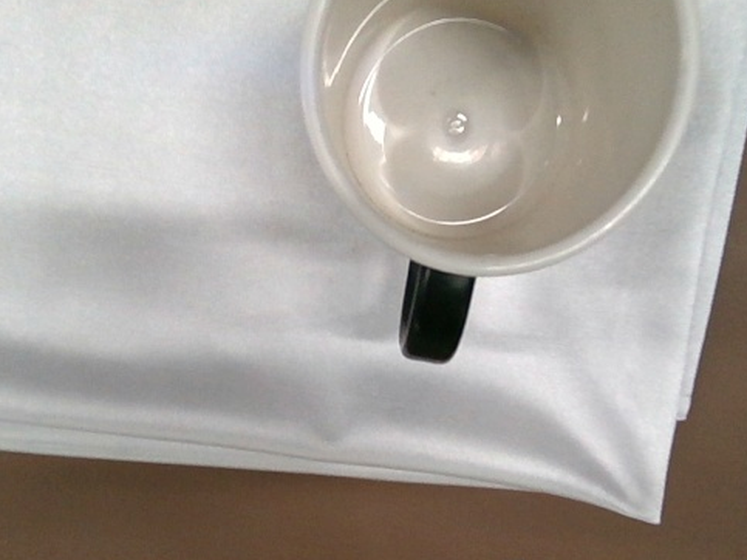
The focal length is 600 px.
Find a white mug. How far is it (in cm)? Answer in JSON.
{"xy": [491, 121], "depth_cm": 22.2}
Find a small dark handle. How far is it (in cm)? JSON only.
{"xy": [436, 297], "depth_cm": 17.5}
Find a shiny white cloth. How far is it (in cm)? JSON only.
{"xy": [119, 268], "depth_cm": 23.6}
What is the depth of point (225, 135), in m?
0.227
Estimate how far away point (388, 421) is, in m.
0.239
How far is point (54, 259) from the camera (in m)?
0.236
